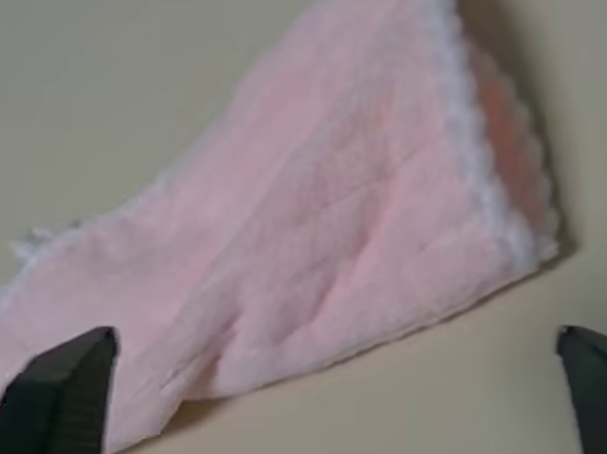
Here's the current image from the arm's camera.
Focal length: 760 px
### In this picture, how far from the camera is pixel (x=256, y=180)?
0.275 m

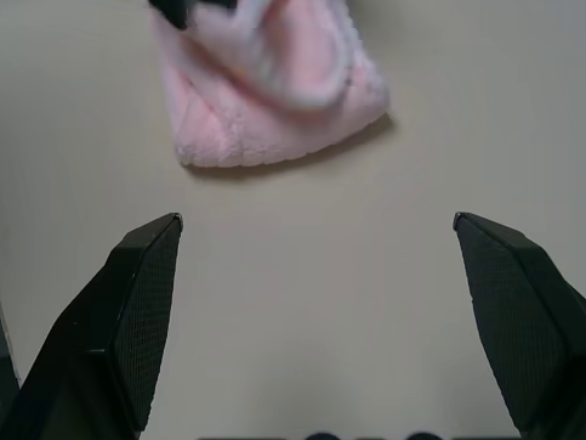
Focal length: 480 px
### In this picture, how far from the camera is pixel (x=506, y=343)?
0.097 m

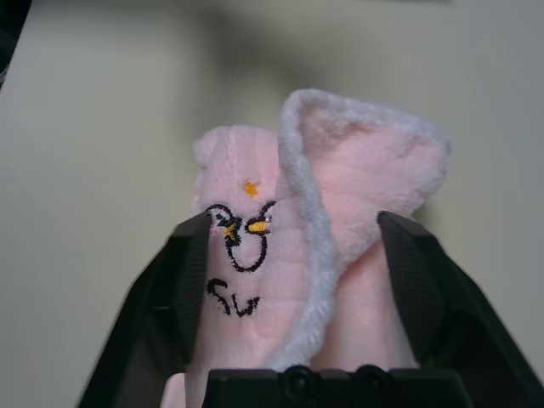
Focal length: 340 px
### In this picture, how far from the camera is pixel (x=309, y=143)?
0.150 m

